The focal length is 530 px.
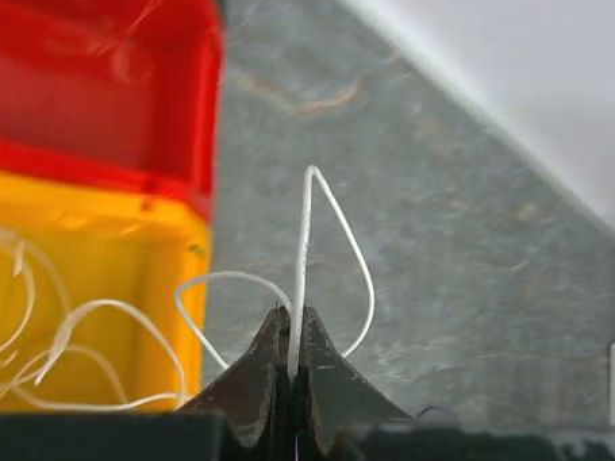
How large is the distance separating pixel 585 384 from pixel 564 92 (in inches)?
13.57

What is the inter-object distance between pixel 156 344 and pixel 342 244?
173 mm

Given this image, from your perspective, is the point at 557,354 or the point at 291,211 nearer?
the point at 291,211

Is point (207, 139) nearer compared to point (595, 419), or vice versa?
point (207, 139)

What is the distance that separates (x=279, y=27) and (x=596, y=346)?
21.39 inches

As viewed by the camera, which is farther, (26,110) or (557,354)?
(557,354)

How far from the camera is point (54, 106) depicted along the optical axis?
0.938 ft

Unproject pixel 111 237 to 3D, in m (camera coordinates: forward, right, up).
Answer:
(0.285, -0.106, -0.004)

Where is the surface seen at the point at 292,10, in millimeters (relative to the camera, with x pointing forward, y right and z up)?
(405, -11, 166)

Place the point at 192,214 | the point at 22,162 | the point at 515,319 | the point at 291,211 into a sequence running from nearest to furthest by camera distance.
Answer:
the point at 22,162 < the point at 192,214 < the point at 291,211 < the point at 515,319

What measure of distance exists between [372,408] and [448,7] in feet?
1.477

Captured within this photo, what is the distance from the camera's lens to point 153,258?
296mm

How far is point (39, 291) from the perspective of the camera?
0.270 metres

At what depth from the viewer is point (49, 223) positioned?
25.0cm

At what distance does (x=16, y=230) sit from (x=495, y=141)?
18.20 inches

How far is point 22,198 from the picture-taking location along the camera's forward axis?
0.205m

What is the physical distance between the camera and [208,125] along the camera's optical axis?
0.305 metres

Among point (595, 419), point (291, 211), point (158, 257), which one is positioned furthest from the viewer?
point (595, 419)

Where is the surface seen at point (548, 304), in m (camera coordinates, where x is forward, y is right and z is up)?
(0.589, 0.268, -0.083)

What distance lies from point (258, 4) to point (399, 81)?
0.148 m

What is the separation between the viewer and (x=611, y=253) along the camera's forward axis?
2.321ft

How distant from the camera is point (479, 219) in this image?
0.524 meters

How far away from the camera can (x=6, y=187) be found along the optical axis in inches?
7.94
